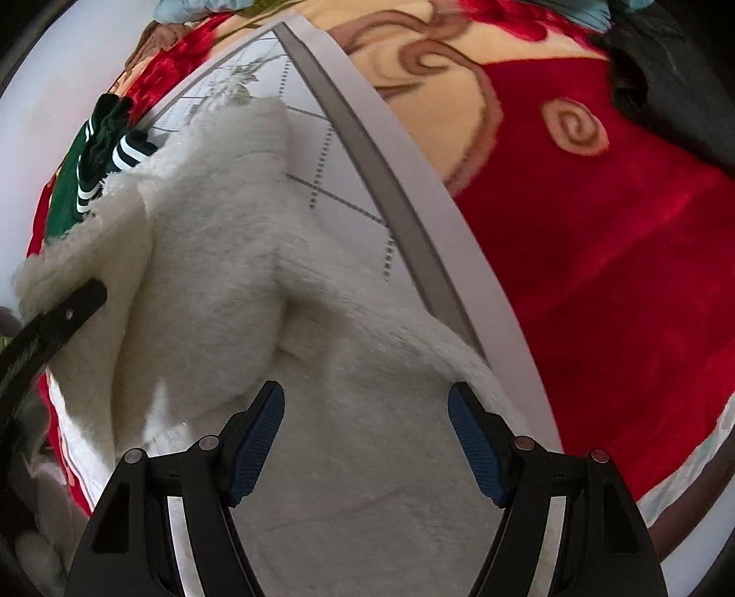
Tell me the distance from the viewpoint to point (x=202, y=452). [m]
Measured from the camera, point (x=202, y=452) is 0.064 metres away.
